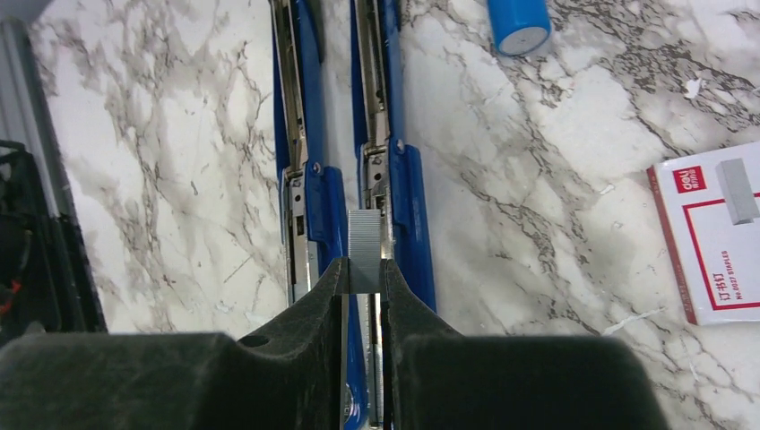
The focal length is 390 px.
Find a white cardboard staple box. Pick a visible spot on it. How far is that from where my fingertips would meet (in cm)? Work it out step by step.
Where the fingertips would meet: at (368, 266), depth ~ 14.9 cm
White cardboard staple box: at (705, 184), depth ~ 15.7 cm
Forward = object depth - fingertip depth = 15.7 - 14.9 = 0.8 cm
Right of the fingertips ~ 13.8 cm
Down from the fingertips ~ -3.2 cm
Total distance = sqrt(forward**2 + right**2 + down**2) = sqrt(0.8**2 + 13.8**2 + (-3.2)**2) = 14.2 cm
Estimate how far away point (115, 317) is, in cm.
30.4
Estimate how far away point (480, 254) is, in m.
0.199
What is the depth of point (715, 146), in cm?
16.6
